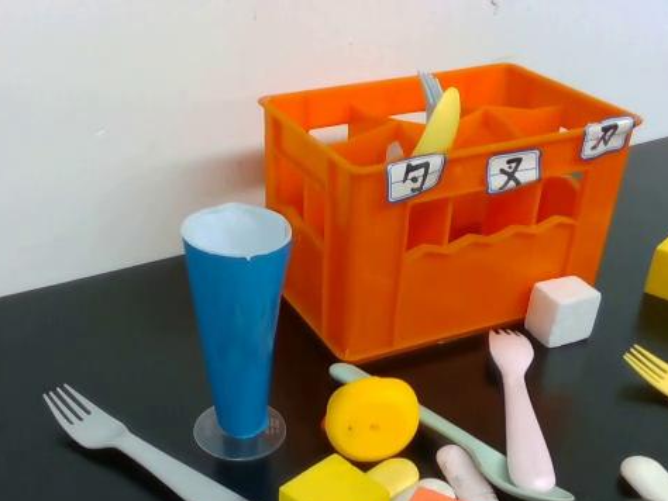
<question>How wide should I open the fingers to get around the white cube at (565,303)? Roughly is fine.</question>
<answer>4 cm</answer>
